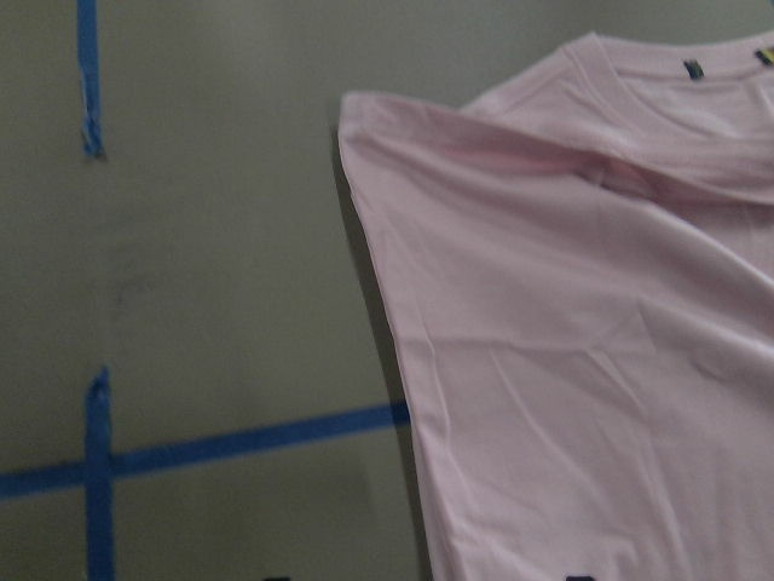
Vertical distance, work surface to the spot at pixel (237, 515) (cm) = 0
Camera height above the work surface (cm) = 24
